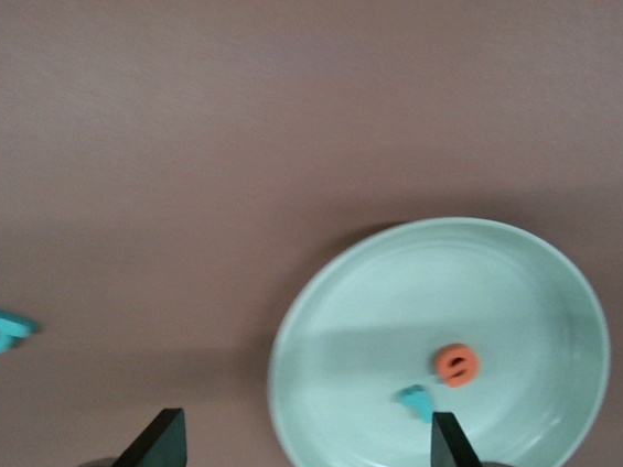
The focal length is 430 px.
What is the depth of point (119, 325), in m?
0.26
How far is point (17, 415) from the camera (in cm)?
26.7
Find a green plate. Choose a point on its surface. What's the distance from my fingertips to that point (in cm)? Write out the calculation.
Where the fingertips would meet: at (312, 421), depth ≈ 16.4 cm
Green plate: at (423, 285), depth ≈ 25.1 cm
Ahead = object depth - fingertip depth = 25.1 - 16.4 = 8.7 cm
Right of the fingertips ≈ 6.0 cm
Down from the fingertips ≈ -4.8 cm
Total distance = √(ahead² + right² + down²) = √(8.7² + 6.0² + (-4.8)²) = 11.6 cm
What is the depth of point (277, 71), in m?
0.22
